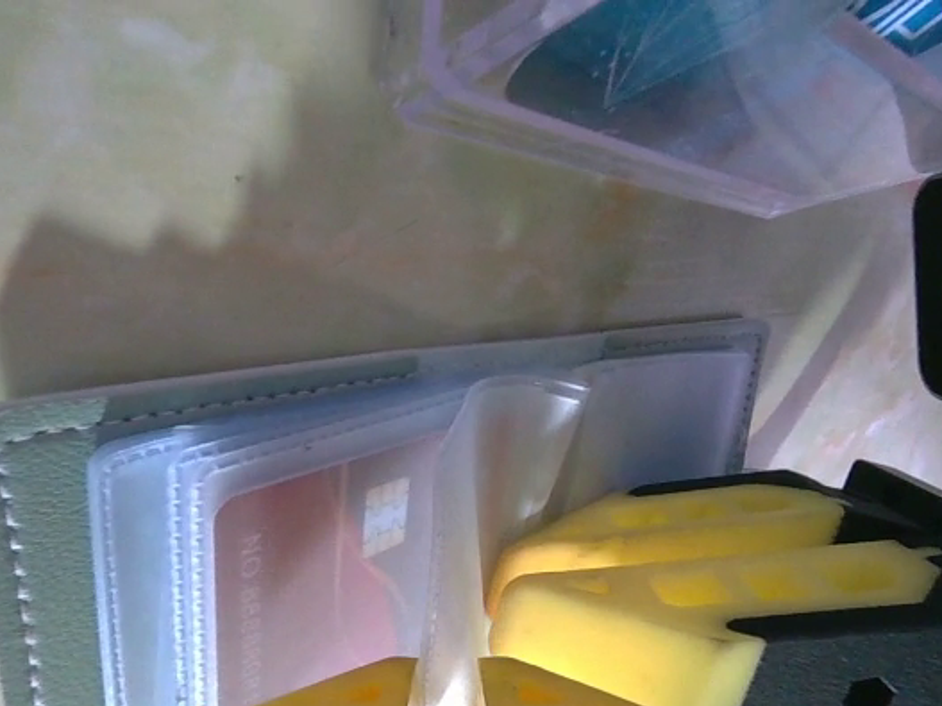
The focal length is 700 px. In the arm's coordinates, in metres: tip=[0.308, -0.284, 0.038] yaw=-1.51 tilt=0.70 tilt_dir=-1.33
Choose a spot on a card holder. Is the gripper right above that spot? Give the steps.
Card holder: pixel (29, 481)
Where the gripper would land: (364, 577)
Gap right in the picture ≈ -0.041 m
Gap up in the picture ≈ 0.029 m
Picture right, in the arm's axes = (cos(yaw), sin(yaw)) = (cos(-1.51), sin(-1.51)) = (0.061, -0.998)
Picture up, in the arm's axes = (-sin(yaw), cos(yaw)) = (0.998, 0.061)
Move = gap right × picture right + gap up × picture up = -0.041 × (0.061, -0.998) + 0.029 × (0.998, 0.061) = (0.026, 0.043) m
Target = tip + move = (0.308, -0.284) + (0.026, 0.043) = (0.334, -0.241) m
Length of the move = √(0.026² + 0.043²) = 0.050 m
Lined up (within 0.02 m)? 0.050 ≥ 0.02, so no
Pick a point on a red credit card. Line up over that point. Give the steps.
Red credit card: pixel (322, 553)
Where the gripper would land: (364, 577)
Gap right in the picture ≈ -0.007 m
Gap up in the picture ≈ 0.007 m
Picture right, in the arm's axes = (cos(yaw), sin(yaw)) = (cos(-1.51), sin(-1.51)) = (0.061, -0.998)
Picture up, in the arm's axes = (-sin(yaw), cos(yaw)) = (0.998, 0.061)
Move = gap right × picture right + gap up × picture up = -0.007 × (0.061, -0.998) + 0.007 × (0.998, 0.061) = (0.007, 0.007) m
Target = tip + move = (0.308, -0.284) + (0.007, 0.007) = (0.315, -0.277) m
Length of the move = √(0.007² + 0.007²) = 0.010 m
Lined up to begin with (within 0.02 m)? 0.010 < 0.02, so yes
